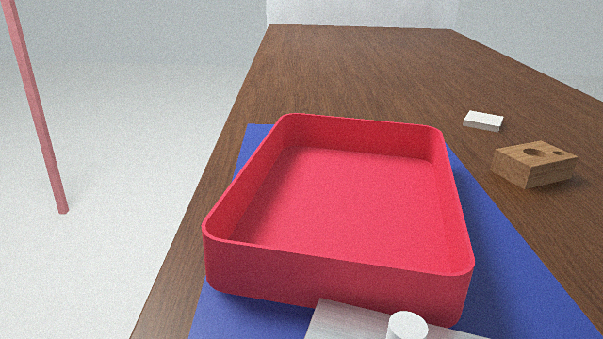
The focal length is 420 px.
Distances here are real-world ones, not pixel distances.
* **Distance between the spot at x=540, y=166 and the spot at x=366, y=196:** 20.3 centimetres
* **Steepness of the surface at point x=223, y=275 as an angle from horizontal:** 90°
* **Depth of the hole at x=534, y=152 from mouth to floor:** 0.8 centimetres
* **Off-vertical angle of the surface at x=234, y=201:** 0°
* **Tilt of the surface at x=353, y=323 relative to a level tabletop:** 0°
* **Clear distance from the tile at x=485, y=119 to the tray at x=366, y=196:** 16.7 centimetres
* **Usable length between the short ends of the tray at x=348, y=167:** 27.5 centimetres
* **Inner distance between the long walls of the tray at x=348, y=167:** 19.0 centimetres
